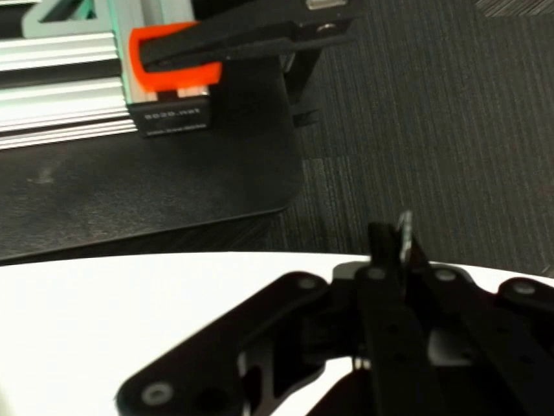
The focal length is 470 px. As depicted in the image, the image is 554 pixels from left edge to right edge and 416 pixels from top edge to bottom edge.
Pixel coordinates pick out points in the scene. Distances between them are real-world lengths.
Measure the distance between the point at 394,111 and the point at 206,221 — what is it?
0.860 meters

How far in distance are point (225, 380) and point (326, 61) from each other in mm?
1017

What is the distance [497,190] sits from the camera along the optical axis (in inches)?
40.24

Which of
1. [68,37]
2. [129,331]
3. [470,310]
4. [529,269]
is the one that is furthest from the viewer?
[529,269]

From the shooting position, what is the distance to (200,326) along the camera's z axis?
246 millimetres

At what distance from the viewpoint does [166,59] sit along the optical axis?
210 millimetres

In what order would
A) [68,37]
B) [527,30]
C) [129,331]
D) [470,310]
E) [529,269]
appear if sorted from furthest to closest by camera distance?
[527,30], [529,269], [129,331], [68,37], [470,310]

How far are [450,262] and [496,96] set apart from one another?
398mm

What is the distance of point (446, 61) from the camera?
1.059 meters

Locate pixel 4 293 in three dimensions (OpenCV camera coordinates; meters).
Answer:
(-0.131, 0.041, 0.237)

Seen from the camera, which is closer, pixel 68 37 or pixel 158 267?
pixel 68 37

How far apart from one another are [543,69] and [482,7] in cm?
20.4

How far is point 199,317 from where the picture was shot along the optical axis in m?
0.247

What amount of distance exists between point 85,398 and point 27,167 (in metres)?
0.117

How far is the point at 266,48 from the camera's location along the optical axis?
221 mm

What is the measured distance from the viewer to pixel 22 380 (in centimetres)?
23.2

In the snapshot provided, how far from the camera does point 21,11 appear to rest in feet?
0.826

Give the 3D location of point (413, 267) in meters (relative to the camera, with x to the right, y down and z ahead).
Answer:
(0.040, 0.017, 0.137)

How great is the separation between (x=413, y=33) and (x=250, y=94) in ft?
3.034

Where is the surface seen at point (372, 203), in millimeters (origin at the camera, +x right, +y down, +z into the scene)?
(202, -10, 993)

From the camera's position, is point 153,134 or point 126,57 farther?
point 153,134

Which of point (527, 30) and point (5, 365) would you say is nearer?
point (5, 365)

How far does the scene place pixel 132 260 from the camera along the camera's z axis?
0.246m
